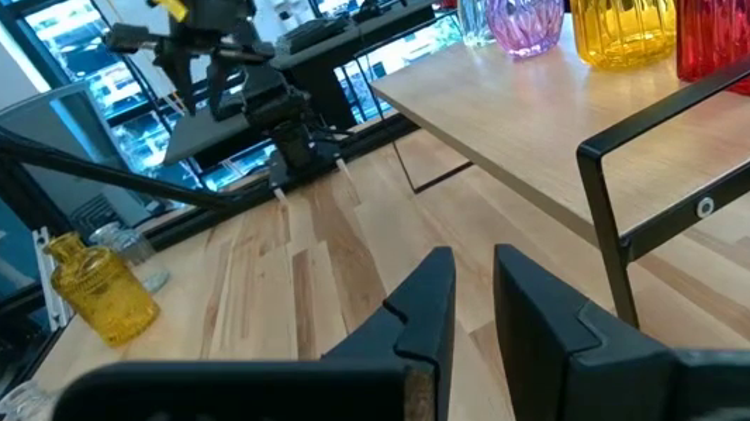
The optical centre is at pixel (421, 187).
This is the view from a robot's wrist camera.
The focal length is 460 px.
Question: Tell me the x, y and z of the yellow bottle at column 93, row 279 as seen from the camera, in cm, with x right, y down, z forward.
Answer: (-35.8, 9.9, 48.0)

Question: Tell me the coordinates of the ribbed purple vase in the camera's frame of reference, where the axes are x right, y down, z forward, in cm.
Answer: (7.4, -14.2, 35.0)

